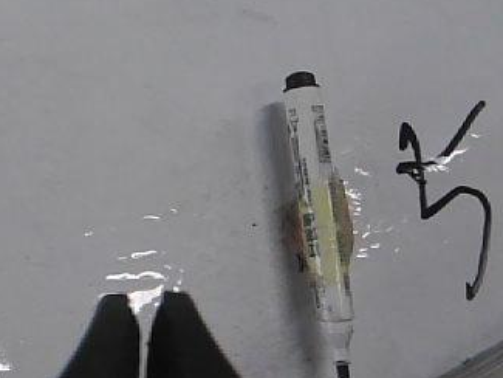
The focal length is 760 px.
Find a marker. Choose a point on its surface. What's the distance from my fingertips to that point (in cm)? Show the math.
Where the fingertips would meet: at (142, 348), depth: about 11.6 cm
Marker: at (321, 197), depth: about 32.5 cm
Ahead = object depth - fingertip depth = 32.5 - 11.6 = 20.9 cm
Right of the fingertips: about 7.5 cm
Down from the fingertips: about -0.5 cm
Straight-line distance = sqrt(ahead^2 + right^2 + down^2) = sqrt(20.9^2 + 7.5^2 + (-0.5)^2) = 22.2 cm
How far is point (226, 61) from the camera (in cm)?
34.9
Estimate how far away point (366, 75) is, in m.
0.376
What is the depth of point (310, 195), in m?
0.326
